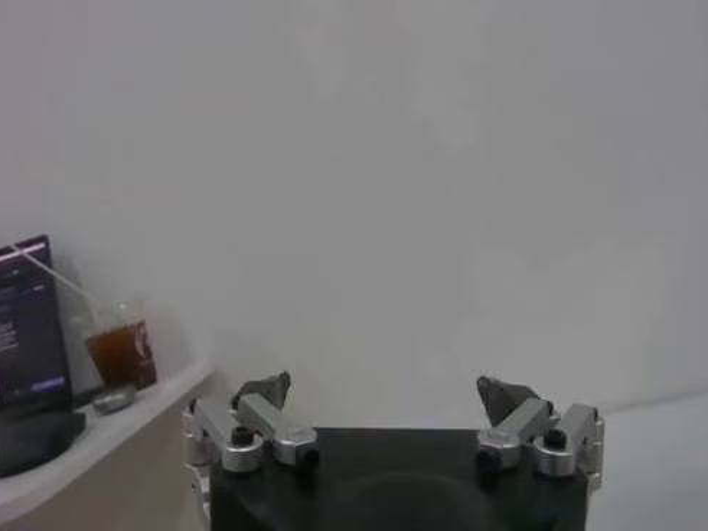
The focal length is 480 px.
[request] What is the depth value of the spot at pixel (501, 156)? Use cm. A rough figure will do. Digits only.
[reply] 64
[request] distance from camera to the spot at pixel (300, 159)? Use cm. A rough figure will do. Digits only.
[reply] 68
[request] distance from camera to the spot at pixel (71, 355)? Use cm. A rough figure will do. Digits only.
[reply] 74
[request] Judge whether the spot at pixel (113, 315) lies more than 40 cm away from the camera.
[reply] yes
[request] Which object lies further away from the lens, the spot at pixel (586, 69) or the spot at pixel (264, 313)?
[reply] spot at pixel (264, 313)
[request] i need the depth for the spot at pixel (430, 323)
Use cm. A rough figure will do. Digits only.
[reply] 68
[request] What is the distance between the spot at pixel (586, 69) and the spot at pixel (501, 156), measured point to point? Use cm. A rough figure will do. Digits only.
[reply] 15
